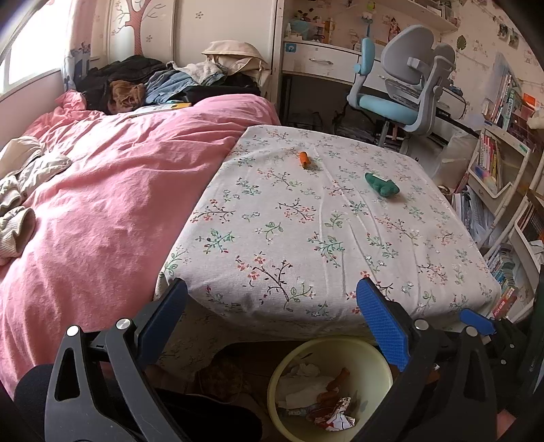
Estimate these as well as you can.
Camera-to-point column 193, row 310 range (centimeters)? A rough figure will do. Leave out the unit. 23
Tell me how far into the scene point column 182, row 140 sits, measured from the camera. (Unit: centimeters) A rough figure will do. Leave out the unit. 35
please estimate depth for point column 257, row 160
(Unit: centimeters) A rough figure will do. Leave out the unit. 38
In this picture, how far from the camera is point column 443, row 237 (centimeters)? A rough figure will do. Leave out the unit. 27
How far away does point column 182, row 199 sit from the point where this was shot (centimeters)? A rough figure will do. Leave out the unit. 28
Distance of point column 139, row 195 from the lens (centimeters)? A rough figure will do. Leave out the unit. 24
